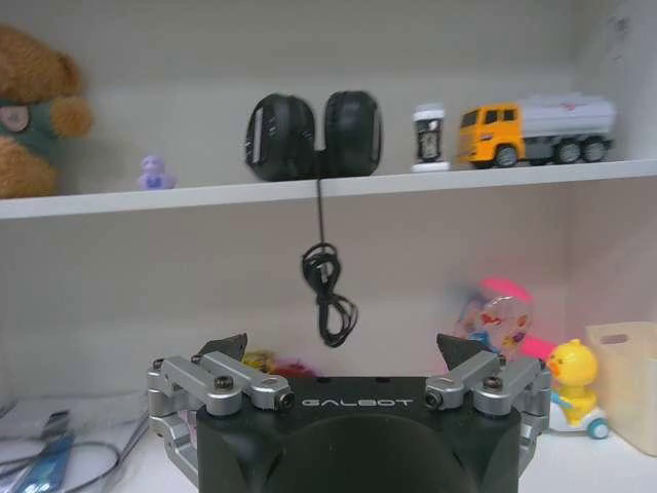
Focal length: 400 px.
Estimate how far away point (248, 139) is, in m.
0.469
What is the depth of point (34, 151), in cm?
52.9
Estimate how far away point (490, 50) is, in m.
0.647
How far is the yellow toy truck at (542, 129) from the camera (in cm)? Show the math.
Real size ≈ 21.1 cm
Edge pixels: (460, 134), (612, 126)
Apparent size = √((612 − 460)² + (134 − 126)²) = 152 px
Depth = focal length × real size / apparent size = 400 × 21.1 / 152 = 55.5 cm
